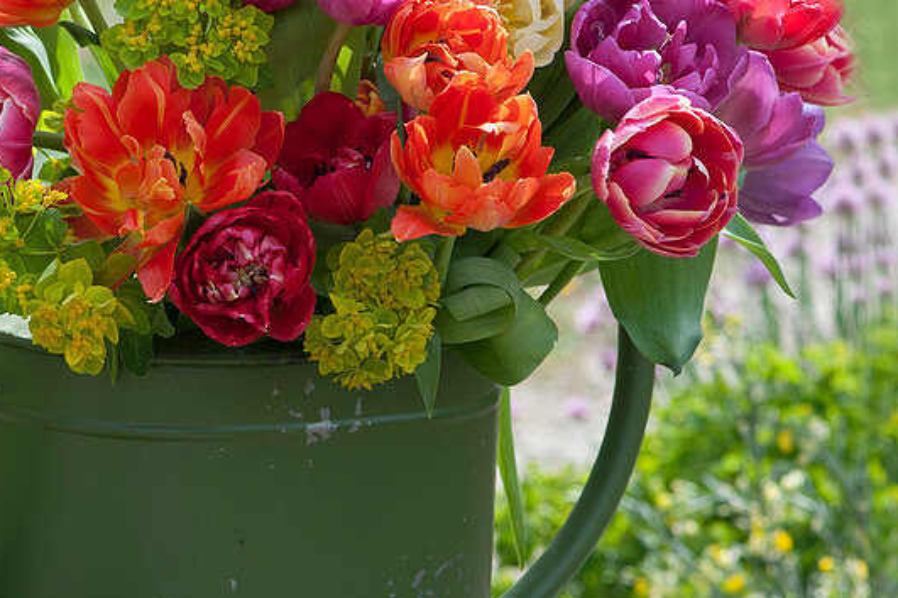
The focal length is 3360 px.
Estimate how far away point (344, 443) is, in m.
1.399
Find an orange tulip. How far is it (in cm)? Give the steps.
Location: (164, 159)
Endpoints: (76, 205), (281, 114)
Size in pixels = √((281 − 76)² + (205 − 114)²) = 224 px
Real size ≈ 8.8 cm
Distance from the camera = focal length × real size ÷ size in pixels = 3360 × 8.8 ÷ 224 = 132.0 cm
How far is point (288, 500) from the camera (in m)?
1.401
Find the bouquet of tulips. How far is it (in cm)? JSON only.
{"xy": [303, 76], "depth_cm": 138.1}
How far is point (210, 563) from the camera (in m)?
1.405
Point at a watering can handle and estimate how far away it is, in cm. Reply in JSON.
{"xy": [589, 499], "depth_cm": 156.3}
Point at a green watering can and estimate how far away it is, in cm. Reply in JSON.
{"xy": [166, 548], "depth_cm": 140.6}
